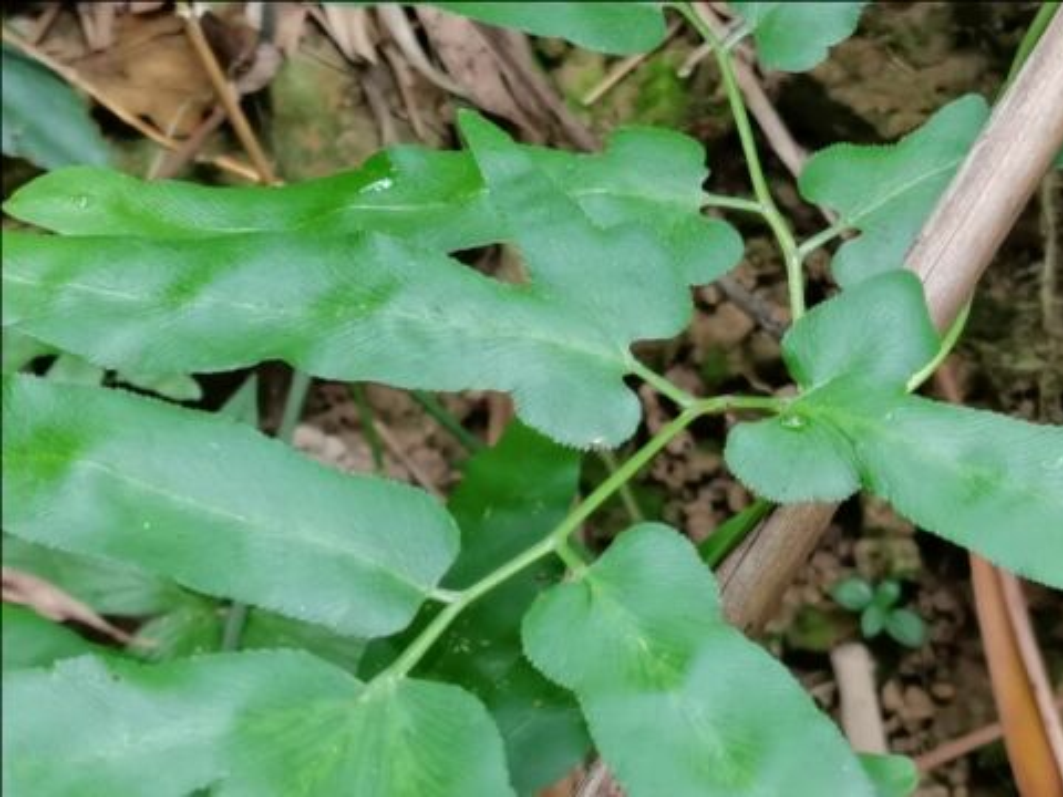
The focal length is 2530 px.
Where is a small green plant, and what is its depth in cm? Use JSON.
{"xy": [880, 609], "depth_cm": 43.3}
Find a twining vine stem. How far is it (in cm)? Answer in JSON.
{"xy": [565, 528], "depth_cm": 34.5}
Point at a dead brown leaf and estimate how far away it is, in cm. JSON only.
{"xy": [151, 74], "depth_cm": 49.8}
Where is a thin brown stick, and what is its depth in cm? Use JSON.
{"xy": [997, 729], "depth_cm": 42.0}
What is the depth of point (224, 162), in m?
0.49
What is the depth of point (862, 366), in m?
0.35
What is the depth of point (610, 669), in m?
0.33
